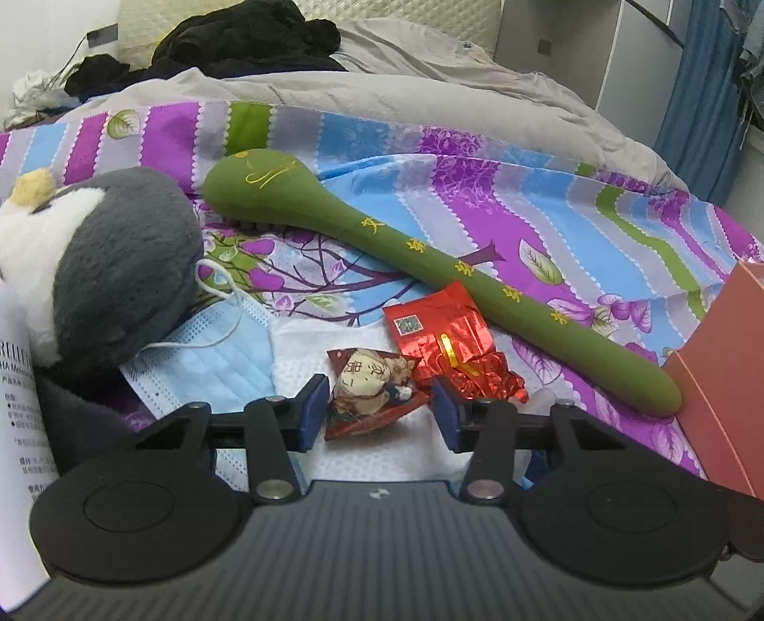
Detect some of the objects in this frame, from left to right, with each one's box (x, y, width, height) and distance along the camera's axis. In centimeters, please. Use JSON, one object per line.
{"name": "black clothing", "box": [65, 0, 281, 101], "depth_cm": 56.0}
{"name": "blue face mask", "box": [120, 260, 155, 231], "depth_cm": 18.2}
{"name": "green massage hammer", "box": [202, 149, 480, 268], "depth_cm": 28.2}
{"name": "white tissue", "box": [271, 317, 259, 165], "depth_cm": 16.5}
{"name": "red foil wrapper", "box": [383, 281, 145, 121], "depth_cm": 22.0}

